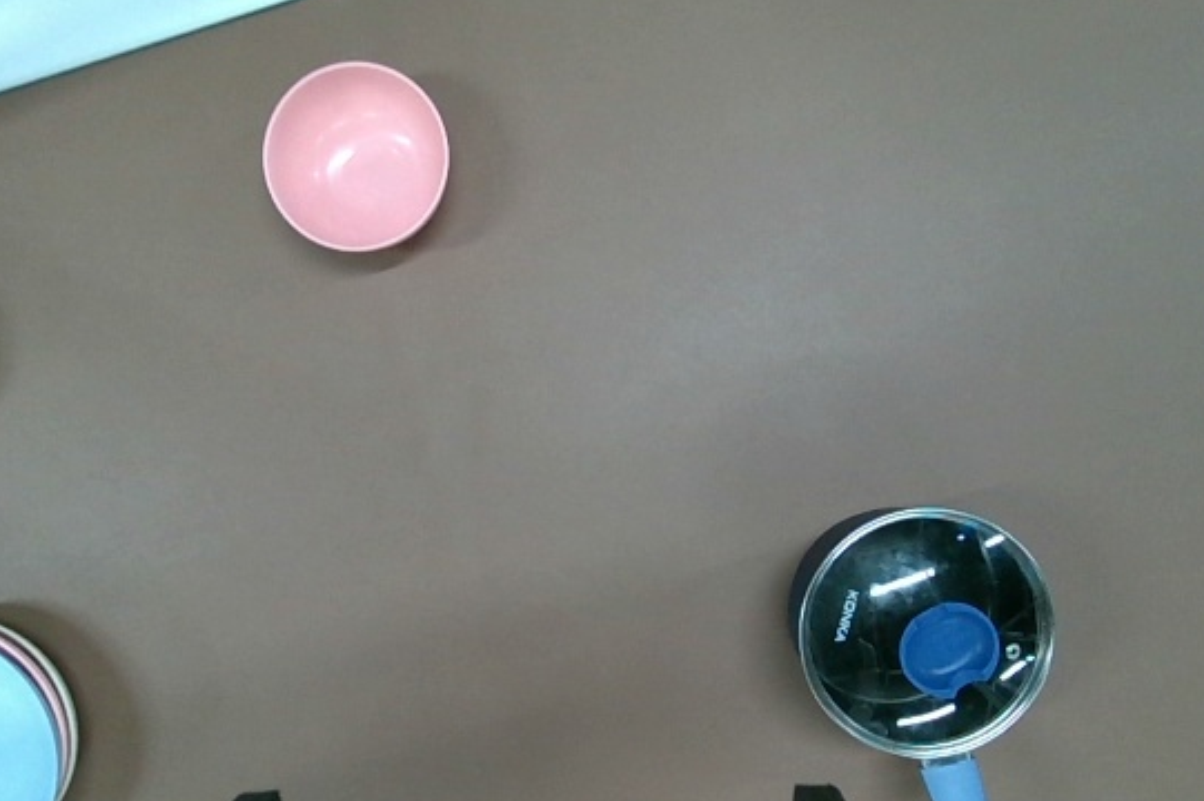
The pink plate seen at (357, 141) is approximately 0.136 meters in width.
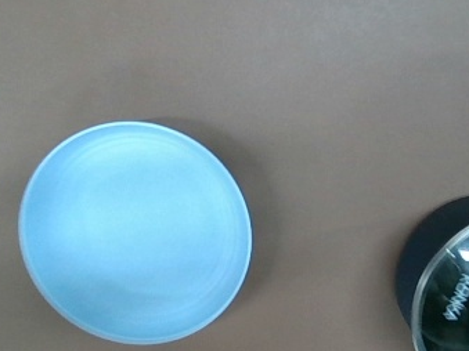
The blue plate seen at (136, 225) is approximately 0.198 meters in width.
